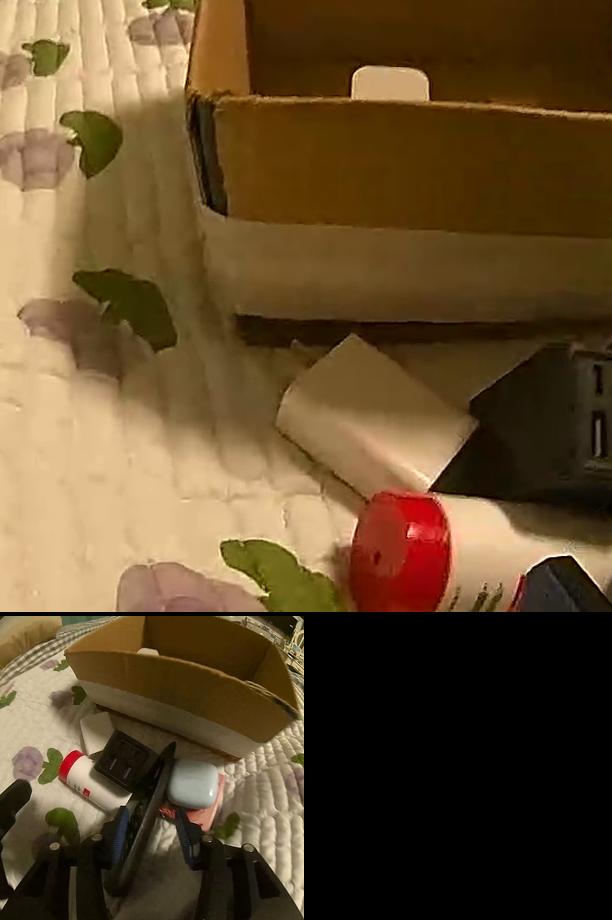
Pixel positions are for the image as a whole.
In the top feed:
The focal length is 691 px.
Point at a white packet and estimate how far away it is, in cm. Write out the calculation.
Pixel: (376, 428)
Edges: (304, 371), (440, 473)
Apparent size = √((440 − 304)² + (473 − 371)²) = 170 px
True size ≈ 5.3 cm
Depth = focal length × true size / apparent size = 691 × 5.3 / 170 = 21.5 cm
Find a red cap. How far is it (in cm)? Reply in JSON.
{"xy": [432, 573], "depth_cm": 15.9}
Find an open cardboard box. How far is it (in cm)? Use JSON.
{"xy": [488, 158], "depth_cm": 16.8}
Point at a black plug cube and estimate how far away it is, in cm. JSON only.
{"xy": [577, 428], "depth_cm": 16.0}
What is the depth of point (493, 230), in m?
0.190
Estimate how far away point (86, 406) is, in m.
0.200
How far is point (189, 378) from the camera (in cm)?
22.8
